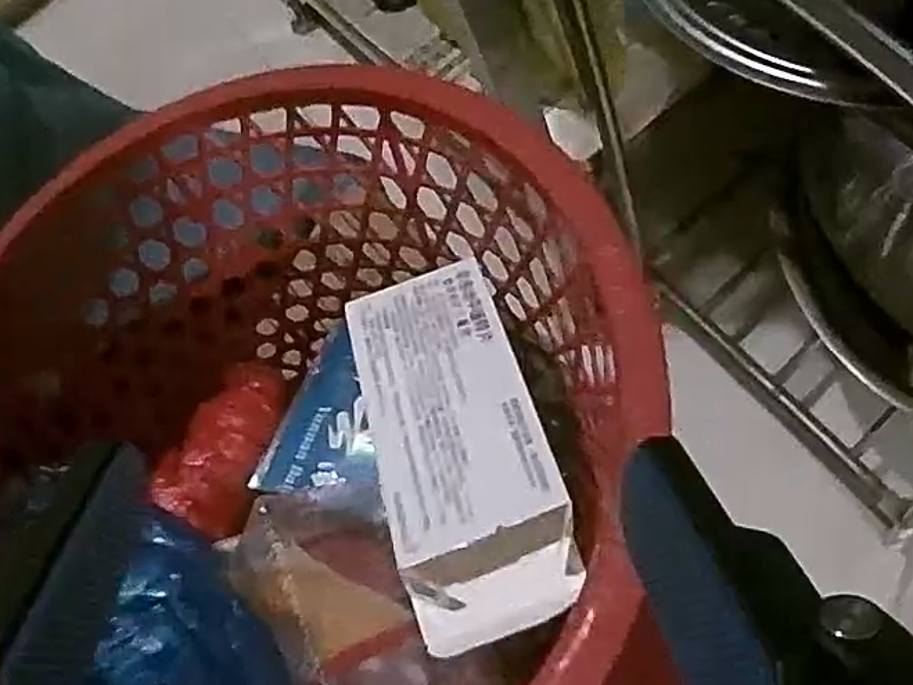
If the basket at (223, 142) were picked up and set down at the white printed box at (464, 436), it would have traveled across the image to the right.
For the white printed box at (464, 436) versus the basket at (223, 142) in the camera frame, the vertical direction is down.
